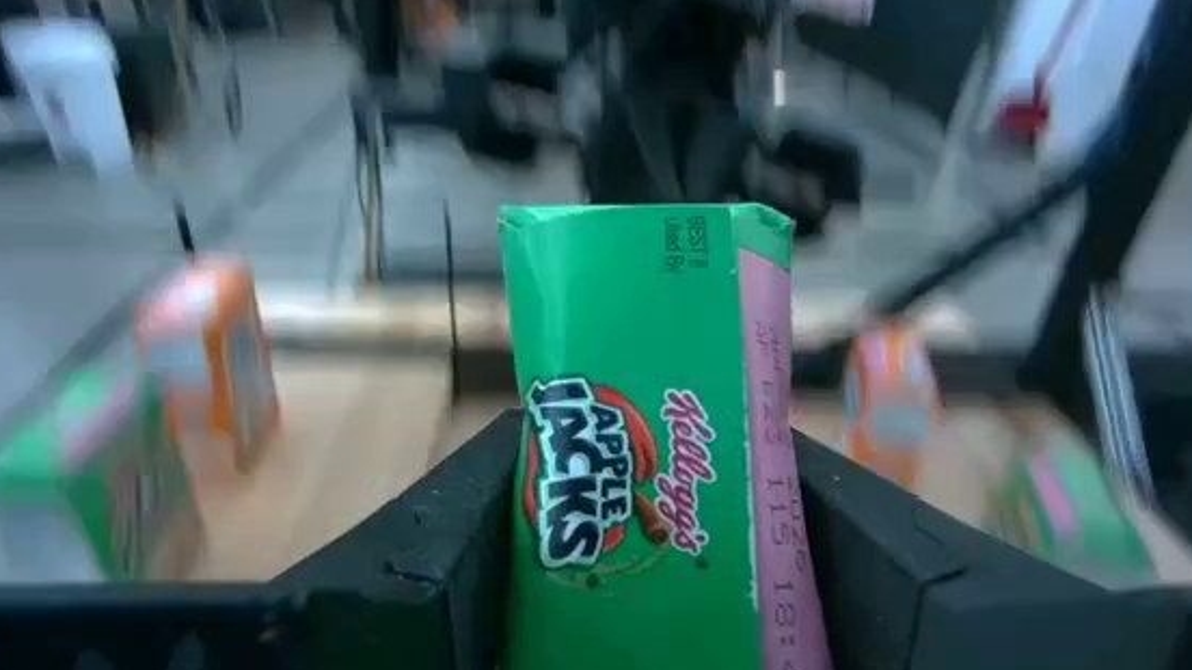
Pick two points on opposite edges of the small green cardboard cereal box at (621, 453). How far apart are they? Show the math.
Real span ≈ 3.1 cm
Opposite edges: (521, 454), (793, 452)
Apparent span = √((793 - 521)² + (454 - 452)²) = 272 px
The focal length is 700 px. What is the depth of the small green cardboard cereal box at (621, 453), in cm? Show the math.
Depth = focal length · real span / apparent span = 700 · 3.1 / 272 = 8.0 cm
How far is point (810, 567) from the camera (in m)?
0.076
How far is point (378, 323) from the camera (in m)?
0.686
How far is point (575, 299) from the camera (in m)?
0.081
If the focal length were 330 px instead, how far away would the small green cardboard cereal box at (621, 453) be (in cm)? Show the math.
Depth = focal length · real span / apparent span = 330 · 3.1 / 272 = 3.8 cm
